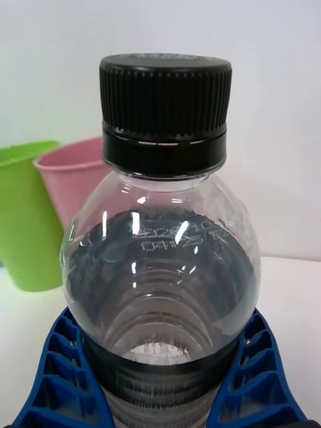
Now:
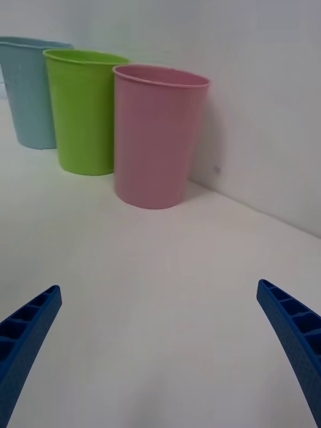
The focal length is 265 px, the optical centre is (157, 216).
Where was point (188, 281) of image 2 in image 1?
out of view
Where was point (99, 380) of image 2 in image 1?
out of view
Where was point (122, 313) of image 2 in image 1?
out of view
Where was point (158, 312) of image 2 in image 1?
out of view
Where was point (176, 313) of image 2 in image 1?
out of view
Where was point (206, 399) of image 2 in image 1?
out of view
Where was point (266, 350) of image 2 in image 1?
out of view
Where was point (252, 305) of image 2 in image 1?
out of view
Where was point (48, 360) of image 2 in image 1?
out of view
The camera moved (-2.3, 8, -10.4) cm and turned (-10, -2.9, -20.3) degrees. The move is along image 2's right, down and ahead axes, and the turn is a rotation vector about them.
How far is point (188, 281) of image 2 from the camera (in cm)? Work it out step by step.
Match in image 1: out of view, so can't triangulate
Depth ≈ 36.5 cm
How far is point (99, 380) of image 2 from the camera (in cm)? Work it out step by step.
Match in image 1: out of view, so can't triangulate
Depth ≈ 25.3 cm
